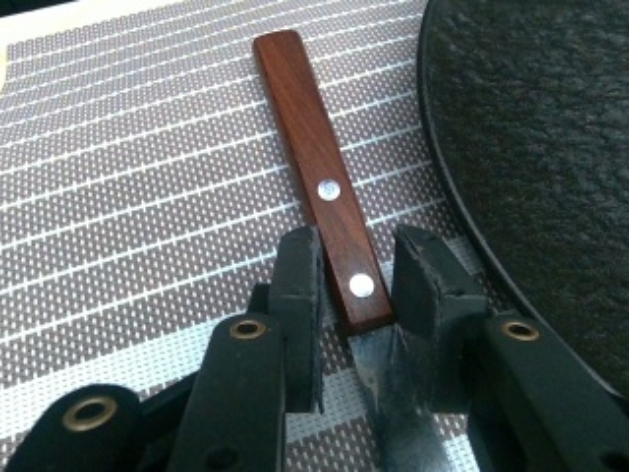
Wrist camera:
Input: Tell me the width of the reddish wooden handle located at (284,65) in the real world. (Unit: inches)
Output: Maybe 0.4 in.
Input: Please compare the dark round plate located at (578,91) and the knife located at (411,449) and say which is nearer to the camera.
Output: That's the knife.
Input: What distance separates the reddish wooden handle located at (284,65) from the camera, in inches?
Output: The camera is 4.7 in from the reddish wooden handle located at (284,65).
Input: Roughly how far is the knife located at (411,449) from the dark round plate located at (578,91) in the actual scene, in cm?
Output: Looks like 10.9 cm.
